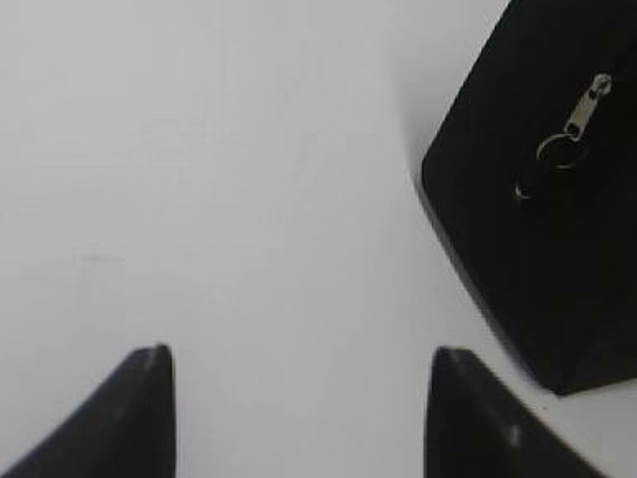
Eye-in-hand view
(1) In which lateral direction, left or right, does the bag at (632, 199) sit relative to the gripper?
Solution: right
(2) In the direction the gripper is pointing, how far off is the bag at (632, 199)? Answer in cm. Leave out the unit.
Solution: 19.2
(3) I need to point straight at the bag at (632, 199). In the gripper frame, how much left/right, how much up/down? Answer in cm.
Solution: right: 12.9 / down: 4.0
